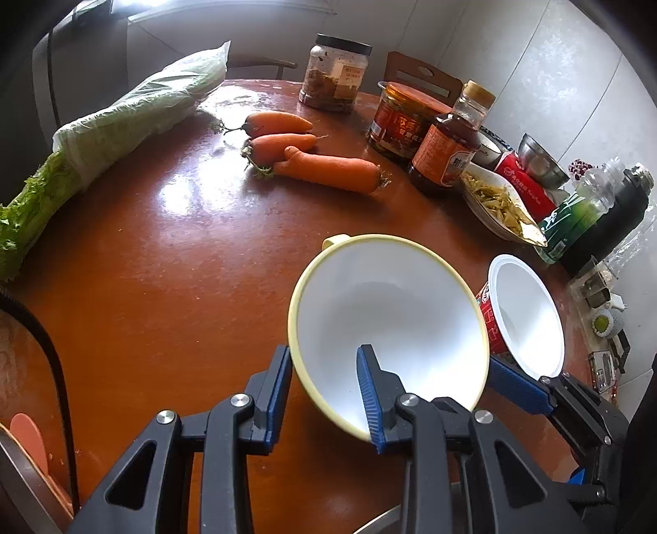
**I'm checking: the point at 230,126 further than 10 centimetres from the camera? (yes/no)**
yes

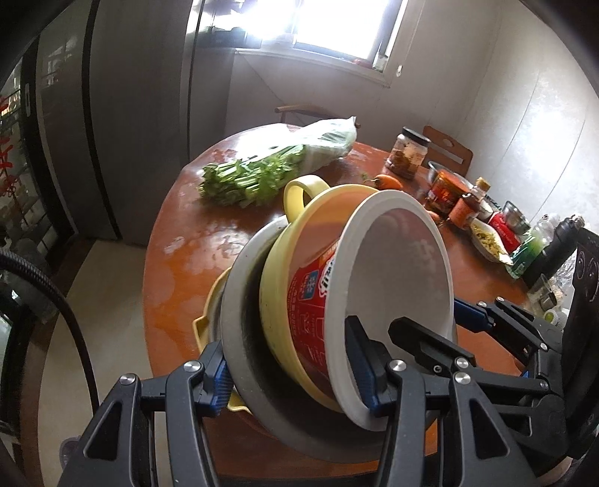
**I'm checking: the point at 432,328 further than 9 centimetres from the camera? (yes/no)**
yes

